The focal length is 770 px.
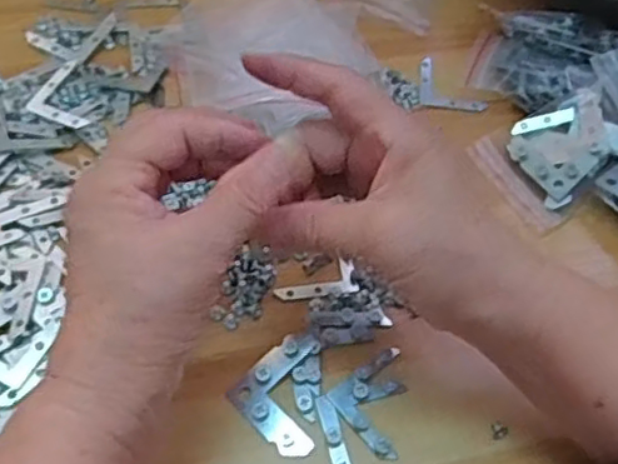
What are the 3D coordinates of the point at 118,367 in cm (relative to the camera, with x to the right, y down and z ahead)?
(-6.2, 4.4, 25.9)

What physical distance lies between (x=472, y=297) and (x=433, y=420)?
0.09 m

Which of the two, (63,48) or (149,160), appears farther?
(63,48)

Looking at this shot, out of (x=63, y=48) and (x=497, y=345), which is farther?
(x=63, y=48)

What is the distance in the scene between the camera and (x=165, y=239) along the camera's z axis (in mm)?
264

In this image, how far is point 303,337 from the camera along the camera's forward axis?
368 millimetres

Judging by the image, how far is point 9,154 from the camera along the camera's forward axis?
16.88 inches

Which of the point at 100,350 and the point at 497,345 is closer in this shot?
the point at 100,350

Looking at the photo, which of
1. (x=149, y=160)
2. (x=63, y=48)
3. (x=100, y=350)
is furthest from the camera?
(x=63, y=48)

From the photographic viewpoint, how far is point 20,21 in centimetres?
49.4

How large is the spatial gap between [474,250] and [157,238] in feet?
0.37

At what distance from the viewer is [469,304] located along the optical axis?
28.5 cm

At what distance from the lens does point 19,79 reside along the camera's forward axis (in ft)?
1.52

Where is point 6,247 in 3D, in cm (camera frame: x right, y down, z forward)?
(-14.8, 0.7, 39.5)

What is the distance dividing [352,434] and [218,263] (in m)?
0.12

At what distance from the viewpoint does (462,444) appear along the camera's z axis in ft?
1.13

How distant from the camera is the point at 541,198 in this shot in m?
0.42

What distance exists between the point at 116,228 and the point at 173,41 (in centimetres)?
24.4

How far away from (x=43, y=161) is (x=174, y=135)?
0.17 m

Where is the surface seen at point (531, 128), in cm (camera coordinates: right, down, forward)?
(13.0, -6.1, 43.9)

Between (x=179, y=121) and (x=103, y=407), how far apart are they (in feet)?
0.35

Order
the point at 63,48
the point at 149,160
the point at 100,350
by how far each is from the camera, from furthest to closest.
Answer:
the point at 63,48 → the point at 149,160 → the point at 100,350

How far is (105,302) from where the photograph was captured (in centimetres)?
25.9
